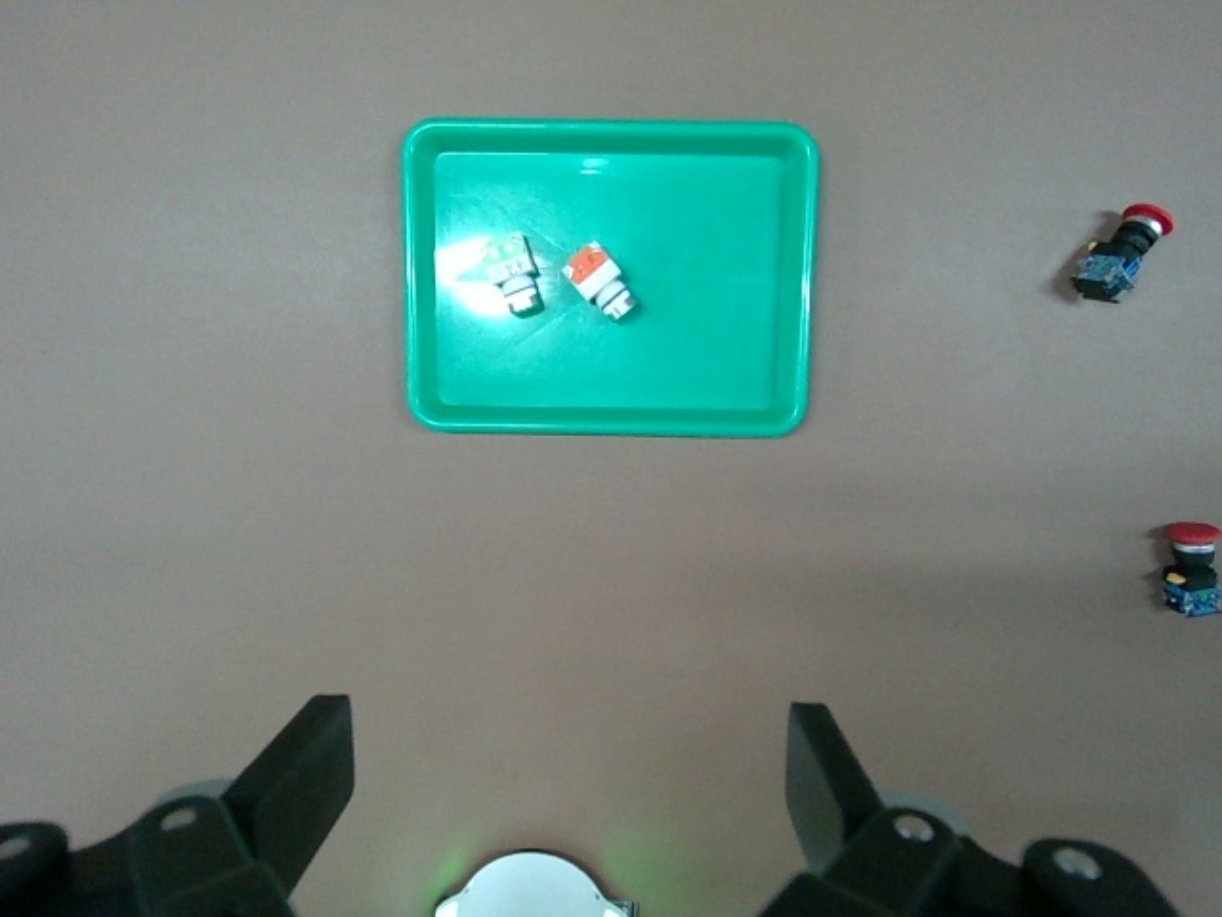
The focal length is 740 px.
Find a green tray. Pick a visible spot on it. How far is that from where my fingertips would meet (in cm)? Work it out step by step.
Where the fingertips would meet: pixel (570, 746), depth ≈ 16.4 cm
Green tray: pixel (701, 209), depth ≈ 62.0 cm
Forward = object depth - fingertip depth = 62.0 - 16.4 = 45.6 cm
Right of the fingertips ≈ 8.1 cm
Down from the fingertips ≈ -27.8 cm
Distance = √(forward² + right² + down²) = √(45.6² + 8.1² + (-27.8)²) = 54.0 cm
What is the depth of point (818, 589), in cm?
67.2
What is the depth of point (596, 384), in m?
0.64
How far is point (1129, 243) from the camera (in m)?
0.59
